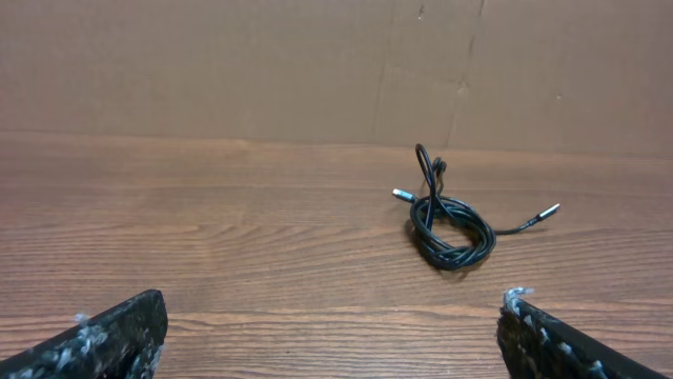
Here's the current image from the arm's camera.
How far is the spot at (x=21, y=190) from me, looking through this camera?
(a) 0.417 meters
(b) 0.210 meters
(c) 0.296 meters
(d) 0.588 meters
(a) 0.417 meters
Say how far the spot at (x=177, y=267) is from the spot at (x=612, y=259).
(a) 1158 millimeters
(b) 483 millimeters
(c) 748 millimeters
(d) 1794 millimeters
(b) 483 millimeters
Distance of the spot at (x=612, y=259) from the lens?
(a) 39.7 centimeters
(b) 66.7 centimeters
(a) 39.7 centimeters
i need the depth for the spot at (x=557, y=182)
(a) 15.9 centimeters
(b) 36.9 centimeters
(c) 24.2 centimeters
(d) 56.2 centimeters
(d) 56.2 centimeters
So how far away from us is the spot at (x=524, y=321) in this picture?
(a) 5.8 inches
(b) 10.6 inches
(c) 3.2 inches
(c) 3.2 inches
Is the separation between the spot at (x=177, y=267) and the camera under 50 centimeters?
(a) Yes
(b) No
(a) Yes
